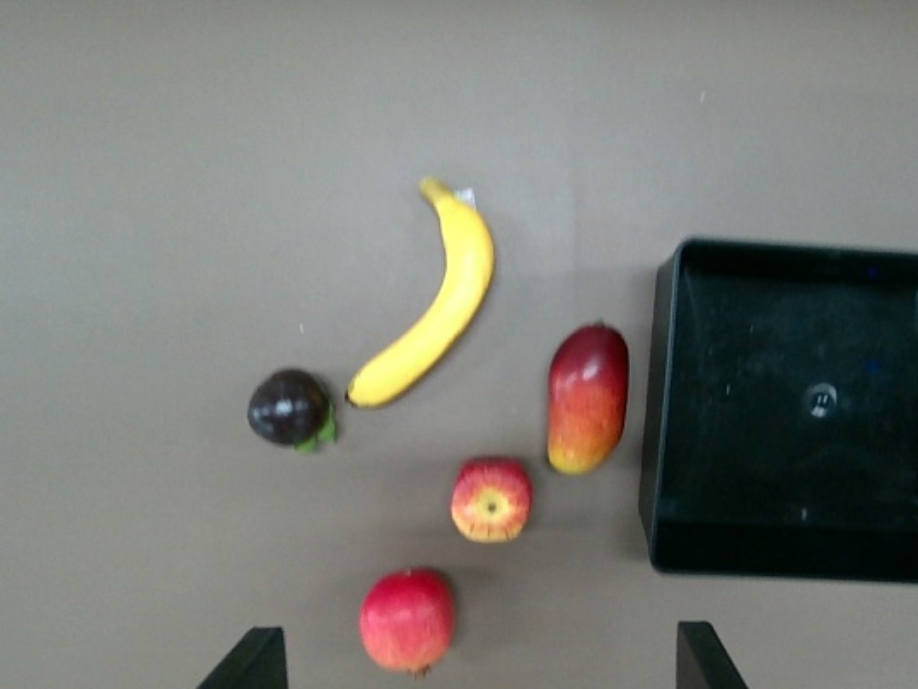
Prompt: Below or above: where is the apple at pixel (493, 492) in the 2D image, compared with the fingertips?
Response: Above

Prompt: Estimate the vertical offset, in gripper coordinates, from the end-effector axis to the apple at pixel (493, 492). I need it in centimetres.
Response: 4.6 down

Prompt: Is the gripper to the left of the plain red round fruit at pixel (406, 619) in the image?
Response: Nope

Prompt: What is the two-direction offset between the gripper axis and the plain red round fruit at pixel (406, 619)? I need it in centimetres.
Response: 8.4 left, 14.7 down

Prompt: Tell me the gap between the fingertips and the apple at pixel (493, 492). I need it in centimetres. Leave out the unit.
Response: 34.2

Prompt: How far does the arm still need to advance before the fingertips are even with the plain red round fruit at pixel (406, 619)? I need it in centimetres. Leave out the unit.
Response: 33.7

